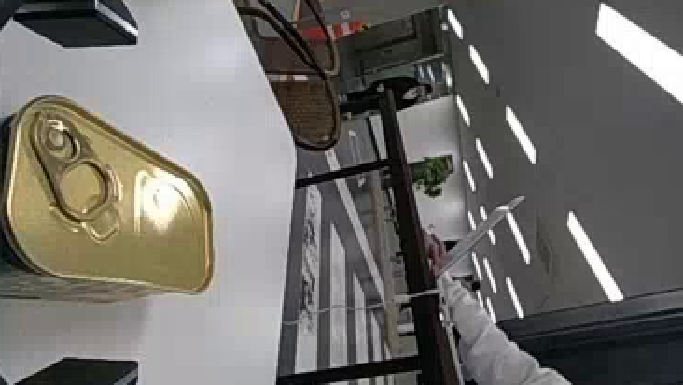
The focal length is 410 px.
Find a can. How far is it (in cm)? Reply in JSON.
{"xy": [114, 202], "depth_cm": 13.8}
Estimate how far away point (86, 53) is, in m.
0.208
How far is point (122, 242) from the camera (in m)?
0.137
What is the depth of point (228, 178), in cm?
34.4
